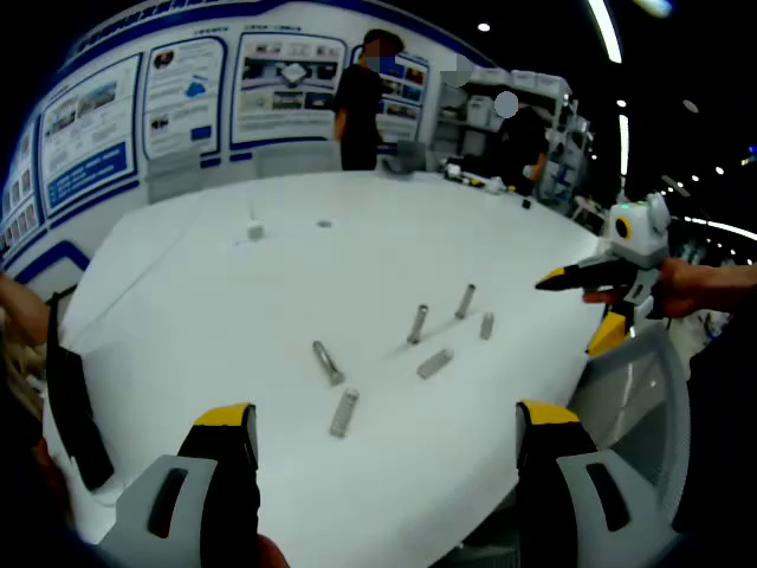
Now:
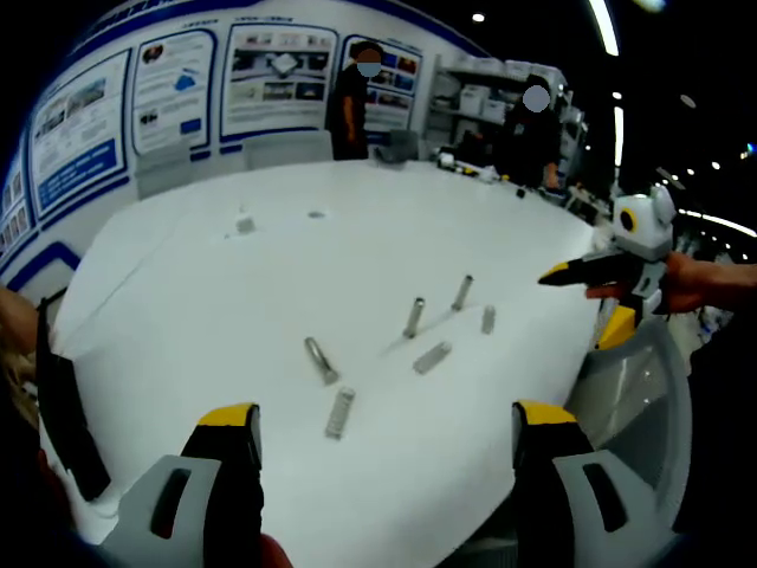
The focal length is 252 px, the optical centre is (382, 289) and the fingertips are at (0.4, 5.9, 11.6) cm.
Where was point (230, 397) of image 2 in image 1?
[231, 397]
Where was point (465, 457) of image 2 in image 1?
[467, 458]
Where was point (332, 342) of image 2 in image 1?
[337, 344]
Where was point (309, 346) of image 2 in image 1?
[316, 349]
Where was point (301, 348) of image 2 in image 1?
[308, 351]
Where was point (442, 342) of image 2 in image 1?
[445, 348]
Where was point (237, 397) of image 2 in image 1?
[237, 398]
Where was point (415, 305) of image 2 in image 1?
[419, 312]
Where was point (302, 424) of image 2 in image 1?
[305, 424]
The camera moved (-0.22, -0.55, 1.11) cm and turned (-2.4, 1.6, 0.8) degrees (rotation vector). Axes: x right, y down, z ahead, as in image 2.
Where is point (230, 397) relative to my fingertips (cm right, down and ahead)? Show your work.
Same point in image 1: (231, 397)
Lens distortion: too large to triangulate
Depth: about 20.8 cm
Right of the camera: about -15.8 cm
Down from the camera: about 11.1 cm
From the fingertips = (right, down, depth) - fingertips = (-15.8, 11.1, 20.8) - (0.4, 5.9, 11.6) = (-16.2, 5.2, 9.2) cm
Between the fingers? no
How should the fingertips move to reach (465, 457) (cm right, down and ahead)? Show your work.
Same point in image 1: (467, 458)
Lens distortion: large, but it mostly cancels out here
With the camera's turn undone = (467, 458) rotated by (2.4, -1.6, -0.8) degrees = (459, 441)
Shift in y = 441 - 457 = -16 px
Pixels from centre = 441 - 289 = 152 px
Depth = (focal length * move down - pixels from centre * move ahead) / shift = (252 * (-0.55) - 152 * 1.11) / (-16) = (-138.6 - 168.72) / (-16) = -307.32 / (-16) = 19.2 cm
Right of the camera: about 7.9 cm
Down from the camera: about 16.0 cm
From the fingertips = (right, down, depth) - fingertips = (7.9, 16.0, 19.2) - (0.4, 5.9, 11.6) = (7.5, 10.1, 7.6) cm
Between the fingers? no
